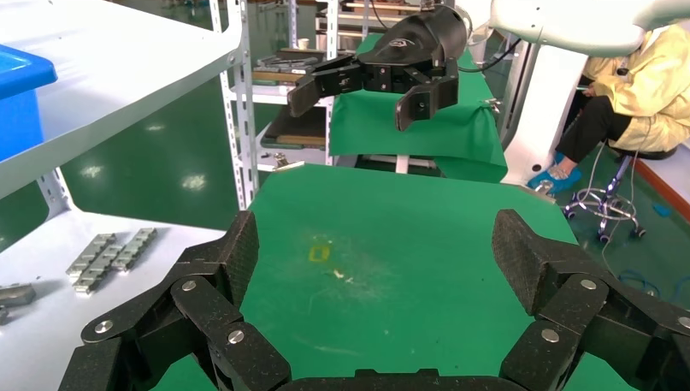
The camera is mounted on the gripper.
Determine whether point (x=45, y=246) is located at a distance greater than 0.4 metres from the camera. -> Yes.
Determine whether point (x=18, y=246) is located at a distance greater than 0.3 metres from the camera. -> Yes.
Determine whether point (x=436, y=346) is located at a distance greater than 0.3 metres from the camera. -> Yes.
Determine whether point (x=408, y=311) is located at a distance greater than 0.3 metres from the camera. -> Yes.
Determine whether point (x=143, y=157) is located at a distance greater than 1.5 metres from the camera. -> Yes.
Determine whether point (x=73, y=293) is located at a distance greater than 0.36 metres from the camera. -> Yes.
